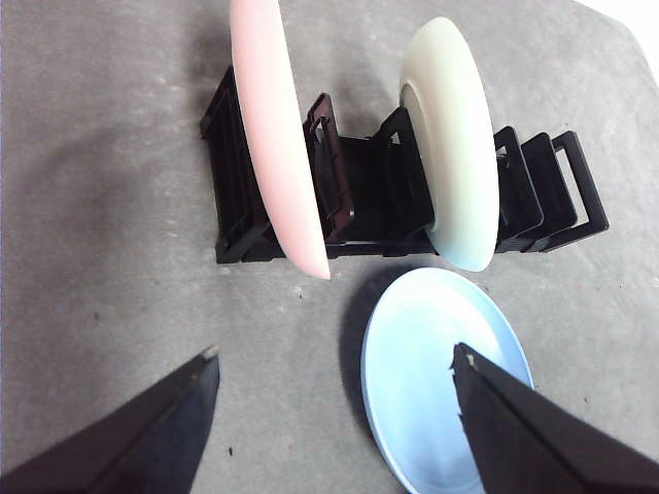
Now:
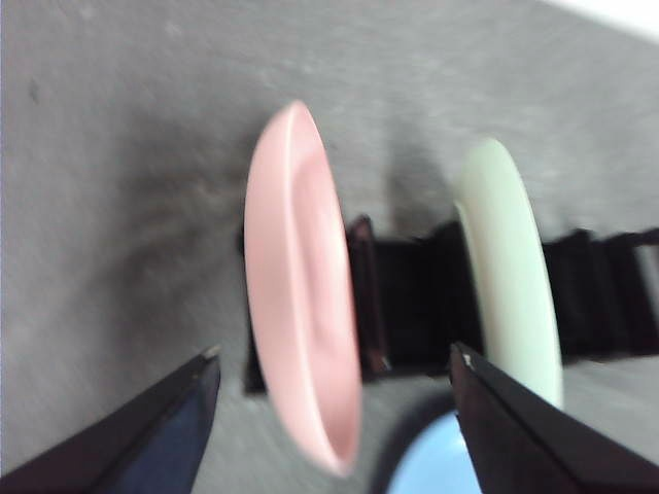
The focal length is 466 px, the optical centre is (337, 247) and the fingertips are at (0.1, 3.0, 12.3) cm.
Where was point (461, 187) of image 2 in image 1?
[413, 64]
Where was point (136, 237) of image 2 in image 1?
[103, 118]
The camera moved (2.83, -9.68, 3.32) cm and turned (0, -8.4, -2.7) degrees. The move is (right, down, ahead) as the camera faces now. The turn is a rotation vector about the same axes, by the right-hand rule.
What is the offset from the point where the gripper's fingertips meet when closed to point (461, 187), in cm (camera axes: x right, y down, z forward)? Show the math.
Match in image 1: (413, 64)
Lens distortion: small
Without the rotation = (413, 64) rotated by (0, 8.4, 2.7) degrees = (494, 63)
Parallax in y = 63 − 187 = -124 px
Pixels from centre = 63 − 247 = -184 px
Depth = (focal length × move down − pixels from centre × move ahead) ÷ parallax = (466 × (-9.68) − (-184) × 3.32) ÷ (-124) = (-4510.88 − (-610.88)) ÷ (-124) = -3900 ÷ (-124) = 31.5 cm
Right of the camera = (x − centre x) × depth ÷ focal length = (461 − 337) × 31.5 ÷ 466 = 8.4 cm
Down from the camera = (y − centre y) × depth ÷ focal length = (187 − 247) × 31.5 ÷ 466 = -4.1 cm
Offset = (right, down, depth) − fingertips = (8.4, -4.1, 31.5) − (0.1, 3.0, 12.3) = (8.3, -7.1, 19.2) cm
Between the fingers? no
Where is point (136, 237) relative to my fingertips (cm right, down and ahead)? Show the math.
Match in image 1: (103, 118)
Lens distortion: small
Without the rotation = (103, 118) rotated by (0, 8.4, 2.7) degrees = (189, 117)
Parallax in y = 117 − 237 = -120 px
Pixels from centre = 117 − 247 = -130 px
Depth = (focal length × move down − pixels from centre × move ahead) ÷ parallax = (466 × (-9.68) − (-130) × 3.32) ÷ (-120) = (-4510.88 − (-431.6)) ÷ (-120) = -4079.28 ÷ (-120) = 34.0 cm
Right of the camera = (x − centre x) × depth ÷ focal length = (136 − 337) × 34.0 ÷ 466 = -14.7 cm
Down from the camera = (y − centre y) × depth ÷ focal length = (237 − 247) × 34.0 ÷ 466 = -0.7 cm
Offset = (right, down, depth) − fingertips = (-14.7, -0.7, 34.0) − (0.1, 3.0, 12.3) = (-14.8, -3.7, 21.7) cm
Between the fingers? no
